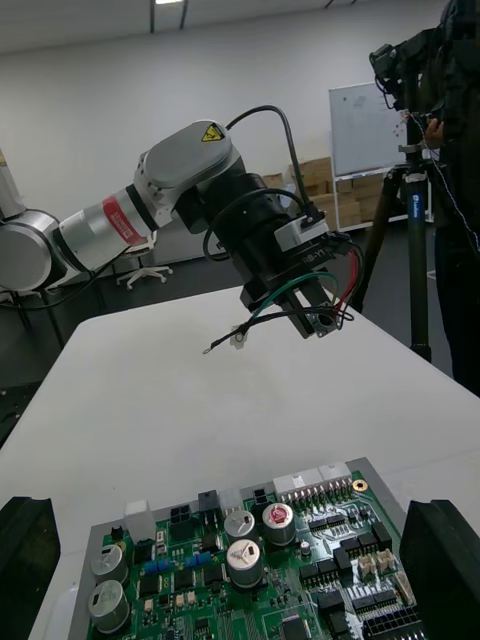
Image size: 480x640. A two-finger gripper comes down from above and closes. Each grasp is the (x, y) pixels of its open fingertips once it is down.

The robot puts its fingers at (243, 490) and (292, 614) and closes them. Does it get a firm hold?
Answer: No

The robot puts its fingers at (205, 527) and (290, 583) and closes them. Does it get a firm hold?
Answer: Yes

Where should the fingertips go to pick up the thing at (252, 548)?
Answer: [[210, 560], [318, 536]]

